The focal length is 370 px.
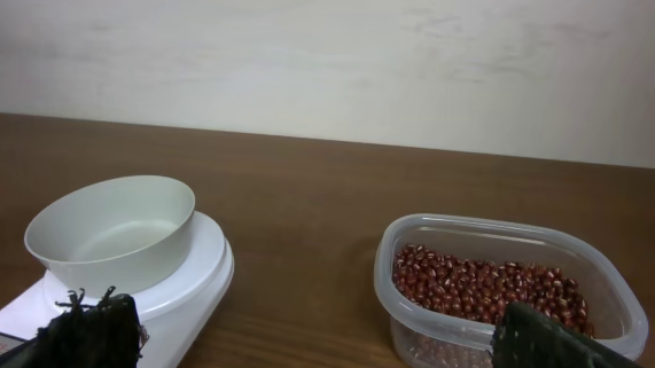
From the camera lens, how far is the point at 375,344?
289 millimetres

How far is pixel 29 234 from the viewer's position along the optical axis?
0.264 metres

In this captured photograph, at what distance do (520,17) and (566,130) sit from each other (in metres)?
0.183

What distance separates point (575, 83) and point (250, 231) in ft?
1.610

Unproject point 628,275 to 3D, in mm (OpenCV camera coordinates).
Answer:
(289, 88, 359)

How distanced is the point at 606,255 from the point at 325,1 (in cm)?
47.3

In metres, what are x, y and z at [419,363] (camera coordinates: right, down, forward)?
(0.064, 0.126, 0.261)

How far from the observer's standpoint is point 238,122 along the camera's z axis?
658 mm

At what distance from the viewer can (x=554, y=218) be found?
44.3cm

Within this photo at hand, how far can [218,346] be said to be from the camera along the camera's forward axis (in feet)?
0.935

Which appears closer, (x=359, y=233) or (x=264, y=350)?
(x=264, y=350)

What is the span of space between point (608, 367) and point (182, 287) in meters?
0.279

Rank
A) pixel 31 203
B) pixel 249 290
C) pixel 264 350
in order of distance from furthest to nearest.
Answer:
pixel 31 203
pixel 249 290
pixel 264 350

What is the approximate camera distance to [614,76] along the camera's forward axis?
0.512 m

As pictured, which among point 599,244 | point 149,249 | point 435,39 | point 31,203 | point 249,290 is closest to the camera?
point 149,249

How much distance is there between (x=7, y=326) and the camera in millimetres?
271

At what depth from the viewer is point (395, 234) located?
0.950ft

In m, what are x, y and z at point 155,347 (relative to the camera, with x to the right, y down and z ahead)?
(-0.120, 0.114, 0.257)

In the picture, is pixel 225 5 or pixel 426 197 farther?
pixel 225 5

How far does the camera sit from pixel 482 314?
0.823ft

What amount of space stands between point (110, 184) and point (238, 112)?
0.344 meters

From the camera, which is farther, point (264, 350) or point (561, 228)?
point (561, 228)

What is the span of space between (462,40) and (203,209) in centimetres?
42.3
